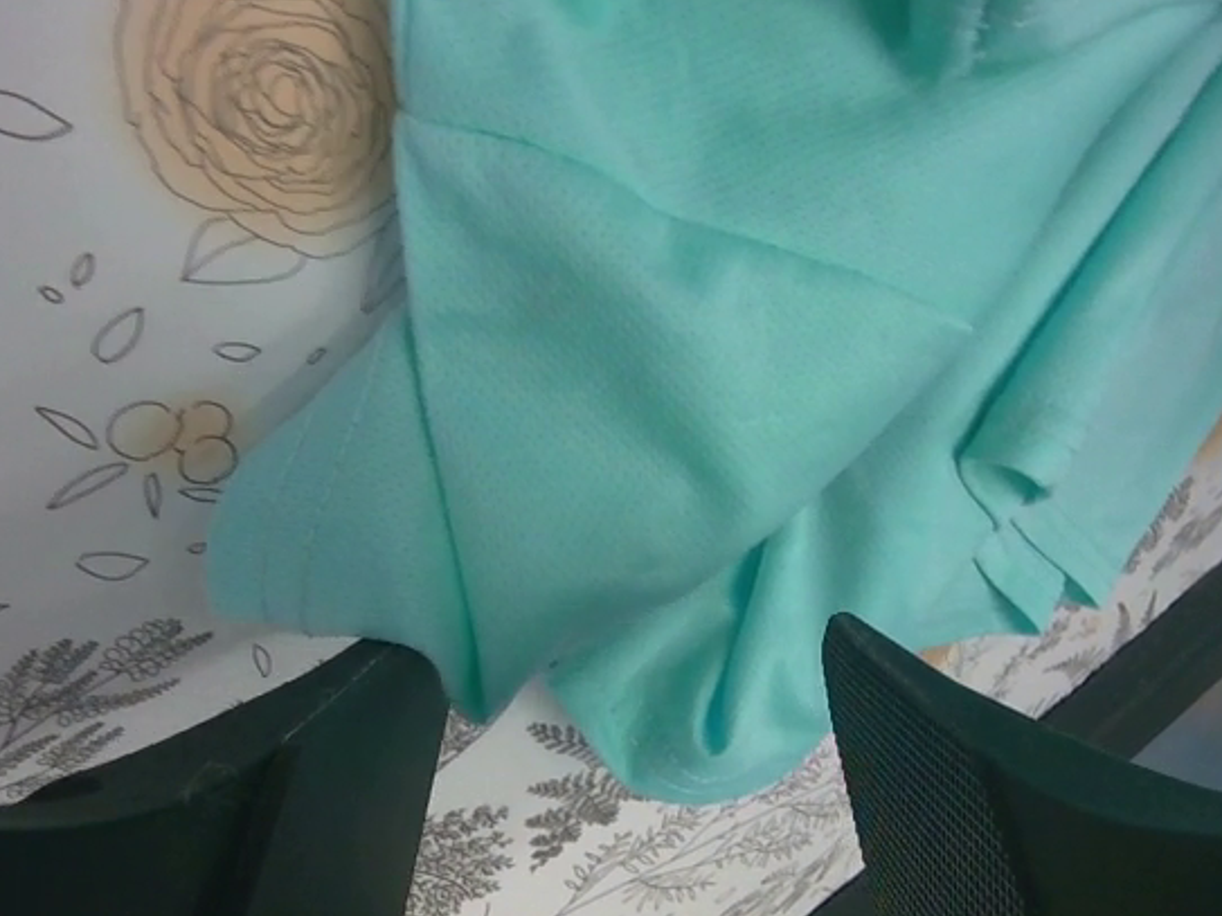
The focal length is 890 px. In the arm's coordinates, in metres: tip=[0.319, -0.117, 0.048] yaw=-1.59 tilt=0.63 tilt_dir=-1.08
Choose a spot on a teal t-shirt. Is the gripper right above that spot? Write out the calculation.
Teal t-shirt: pixel (680, 381)
Where the gripper would land: (629, 627)
Offset right in the image: about 0.008 m
Offset up in the image: about 0.044 m
Image right, in the arm's axes = (cos(yaw), sin(yaw)) = (cos(-1.59), sin(-1.59)) = (-0.019, -1.000)
Image up, in the arm's axes = (-sin(yaw), cos(yaw)) = (1.000, -0.019)
Move = offset right * image right + offset up * image up = 0.008 * (-0.019, -1.000) + 0.044 * (1.000, -0.019) = (0.044, -0.009) m
New position = tip + move = (0.319, -0.117) + (0.044, -0.009) = (0.363, -0.126) m
Distance to move = sqrt(0.044^2 + (-0.009)^2) = 0.045 m
Lined up (within 0.02 m)? 0.045 >= 0.02, so no
